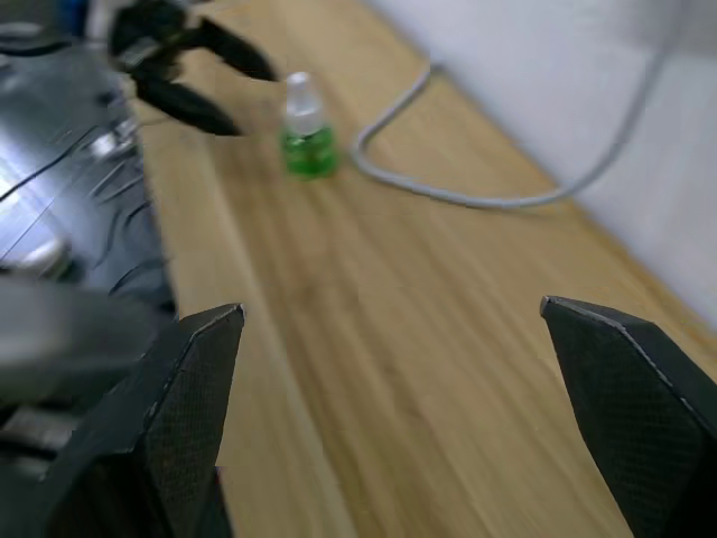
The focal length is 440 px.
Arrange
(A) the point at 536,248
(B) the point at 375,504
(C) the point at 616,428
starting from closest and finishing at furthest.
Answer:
(C) the point at 616,428 → (B) the point at 375,504 → (A) the point at 536,248

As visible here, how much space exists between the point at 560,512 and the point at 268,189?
0.296m

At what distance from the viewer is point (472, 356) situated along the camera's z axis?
0.271m

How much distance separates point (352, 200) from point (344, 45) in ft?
0.832

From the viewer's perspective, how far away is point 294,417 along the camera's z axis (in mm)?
254

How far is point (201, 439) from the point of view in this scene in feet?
0.246

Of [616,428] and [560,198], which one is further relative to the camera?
[560,198]

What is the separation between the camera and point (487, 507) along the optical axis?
22.3 cm

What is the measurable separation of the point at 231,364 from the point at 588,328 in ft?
0.242

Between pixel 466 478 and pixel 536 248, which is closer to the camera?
pixel 466 478

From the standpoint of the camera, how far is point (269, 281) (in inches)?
12.19

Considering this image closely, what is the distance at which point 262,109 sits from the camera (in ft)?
1.402

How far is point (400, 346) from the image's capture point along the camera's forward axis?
10.91 inches

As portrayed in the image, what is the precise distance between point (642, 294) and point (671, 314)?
21 mm

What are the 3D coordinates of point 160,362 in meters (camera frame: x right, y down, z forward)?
(-0.032, 0.015, 0.071)

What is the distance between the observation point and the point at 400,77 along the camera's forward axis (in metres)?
0.454

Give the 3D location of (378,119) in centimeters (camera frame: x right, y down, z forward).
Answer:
(1.9, -14.0, 40.5)

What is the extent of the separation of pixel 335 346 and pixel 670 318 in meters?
0.217

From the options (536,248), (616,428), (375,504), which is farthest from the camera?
(536,248)

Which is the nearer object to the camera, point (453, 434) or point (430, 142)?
point (453, 434)

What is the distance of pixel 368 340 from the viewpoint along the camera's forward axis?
0.281m

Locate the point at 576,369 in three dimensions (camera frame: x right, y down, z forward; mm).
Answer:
(45, 20, 90)

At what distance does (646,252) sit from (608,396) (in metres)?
0.279
